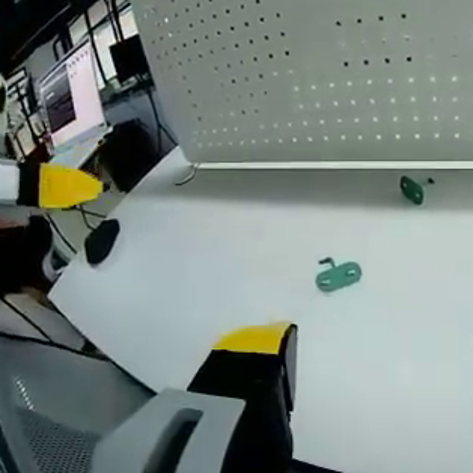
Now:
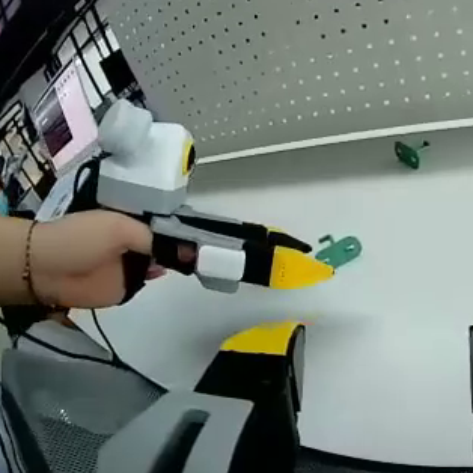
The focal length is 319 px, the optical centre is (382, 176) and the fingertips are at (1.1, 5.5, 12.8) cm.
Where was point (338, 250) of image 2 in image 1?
[339, 274]
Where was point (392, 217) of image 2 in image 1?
[392, 247]
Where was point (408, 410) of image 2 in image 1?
[401, 427]
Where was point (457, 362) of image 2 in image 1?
[449, 382]
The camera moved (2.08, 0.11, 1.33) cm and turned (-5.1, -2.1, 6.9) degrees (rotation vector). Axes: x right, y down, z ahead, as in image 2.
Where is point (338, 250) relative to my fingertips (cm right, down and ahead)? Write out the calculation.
Same point in image 1: (339, 274)
Lens distortion: small
Without the rotation = (339, 274) rotated by (5.1, 2.1, -6.9) degrees = (362, 247)
Parallax in x = 362 − 338 = 24 px
Pixels from centre = 362 − 382 = -20 px
Depth = (focal length × move right − pixels from centre × move ahead) / parallax = (319 × 2.08 − (-20) × 1.33) / 24 = (663.52 − (-26.6)) / 24 = 690.12 / 24 = 28.8 cm
Right of the camera ≈ -4.1 cm
Down from the camera ≈ 6.9 cm
From the fingertips = (right, down, depth) − fingertips = (-4.1, 6.9, 28.8) − (1.1, 5.5, 12.8) = (-5.2, 1.4, 16.0) cm
Would closing now pinch that exact spot? no
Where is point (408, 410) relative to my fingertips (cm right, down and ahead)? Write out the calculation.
Same point in image 1: (401, 427)
Lens distortion: too large to triangulate
Depth by eye ≈ 17.6 cm
Right of the camera ≈ 1.8 cm
Down from the camera ≈ 16.1 cm
From the fingertips = (right, down, depth) − fingertips = (1.8, 16.1, 17.6) − (1.1, 5.5, 12.8) = (0.7, 10.6, 4.8) cm
Would closing now pinch that exact spot? no
